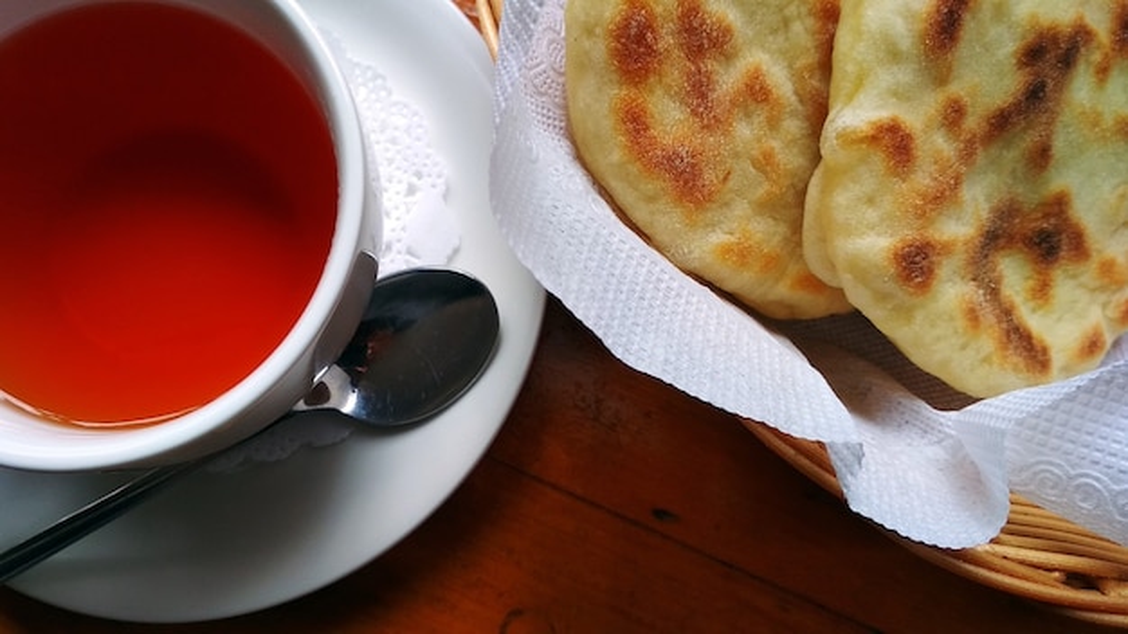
longest extent of the spoon bowl: 45 mm
camera-to-spoon bowl distance: 354 mm
the spoon bowl aperture needed: 26 mm
